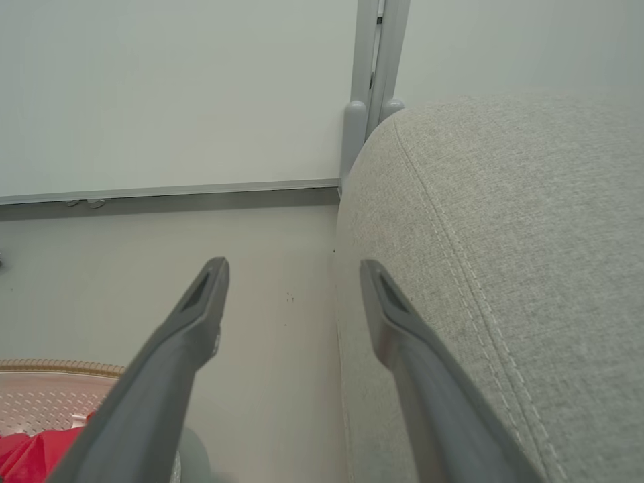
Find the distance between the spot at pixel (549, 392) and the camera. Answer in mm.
132mm

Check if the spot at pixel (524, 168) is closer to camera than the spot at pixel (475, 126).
yes

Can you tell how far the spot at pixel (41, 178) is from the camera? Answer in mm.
607mm

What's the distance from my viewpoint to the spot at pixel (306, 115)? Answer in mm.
603mm

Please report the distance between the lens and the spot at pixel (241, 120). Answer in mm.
592mm

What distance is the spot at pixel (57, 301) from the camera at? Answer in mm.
531mm

